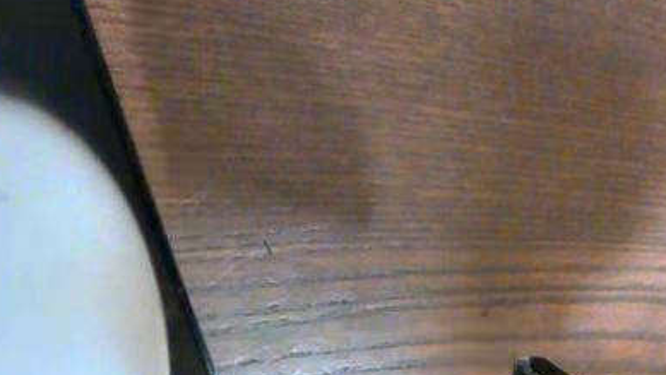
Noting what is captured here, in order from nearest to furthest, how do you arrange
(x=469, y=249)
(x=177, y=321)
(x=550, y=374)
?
1. (x=550, y=374)
2. (x=177, y=321)
3. (x=469, y=249)

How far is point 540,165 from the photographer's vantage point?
0.137 meters

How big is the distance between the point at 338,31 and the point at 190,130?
35mm

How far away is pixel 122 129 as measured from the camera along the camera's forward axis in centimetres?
9.7

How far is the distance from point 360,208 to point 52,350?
63 millimetres

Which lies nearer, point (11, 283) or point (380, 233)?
point (11, 283)

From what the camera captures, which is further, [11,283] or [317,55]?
[317,55]

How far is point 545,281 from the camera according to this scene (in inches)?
5.66

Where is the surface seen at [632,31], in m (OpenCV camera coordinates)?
(0.078, -0.041, 0.142)

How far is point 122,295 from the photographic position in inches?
3.72

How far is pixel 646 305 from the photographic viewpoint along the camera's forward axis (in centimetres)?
16.1

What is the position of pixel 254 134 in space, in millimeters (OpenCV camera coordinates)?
(-15, -10, 107)

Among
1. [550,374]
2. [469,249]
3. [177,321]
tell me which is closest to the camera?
[550,374]

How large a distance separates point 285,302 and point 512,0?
0.277 feet

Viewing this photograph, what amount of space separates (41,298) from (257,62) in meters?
0.055

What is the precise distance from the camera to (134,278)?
9.6cm

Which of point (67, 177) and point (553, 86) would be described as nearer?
point (67, 177)

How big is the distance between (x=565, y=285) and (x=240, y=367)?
0.088 meters

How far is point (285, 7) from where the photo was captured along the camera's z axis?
0.347ft

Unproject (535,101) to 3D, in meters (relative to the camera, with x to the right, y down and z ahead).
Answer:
(0.049, -0.021, 0.133)

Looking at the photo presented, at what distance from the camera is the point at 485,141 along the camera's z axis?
12.9cm

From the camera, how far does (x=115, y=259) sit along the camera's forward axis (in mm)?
94
